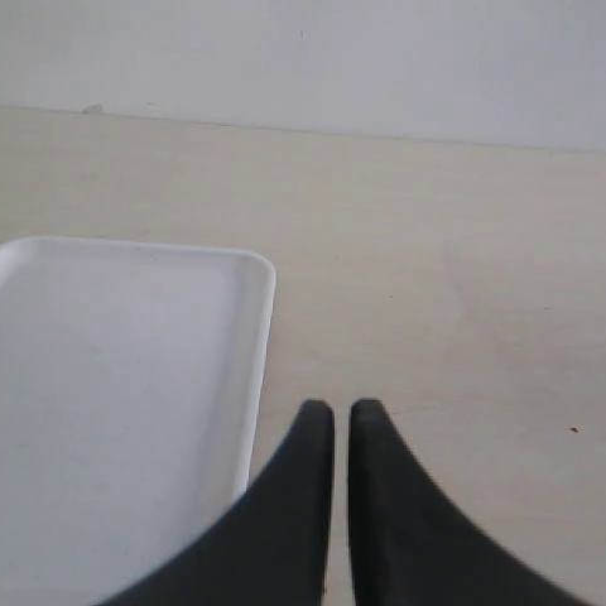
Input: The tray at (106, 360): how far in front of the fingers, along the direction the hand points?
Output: Approx. 21.2 centimetres.
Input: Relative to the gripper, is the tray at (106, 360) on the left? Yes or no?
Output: Yes
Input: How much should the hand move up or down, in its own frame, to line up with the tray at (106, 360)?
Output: 9.5 centimetres down.
